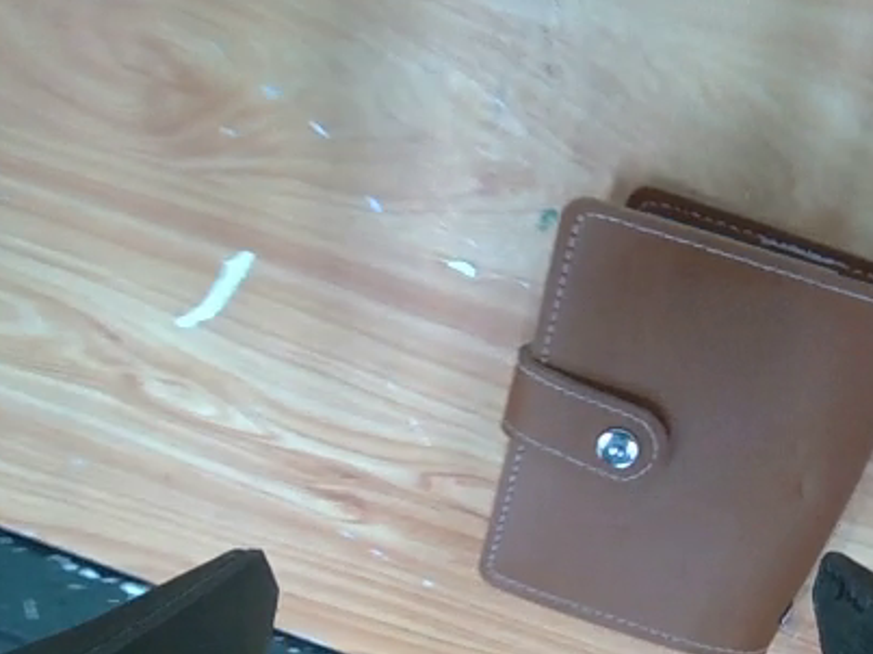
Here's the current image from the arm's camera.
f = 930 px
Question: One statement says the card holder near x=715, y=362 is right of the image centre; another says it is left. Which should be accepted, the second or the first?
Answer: The first.

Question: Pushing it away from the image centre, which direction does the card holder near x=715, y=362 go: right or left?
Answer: Right.

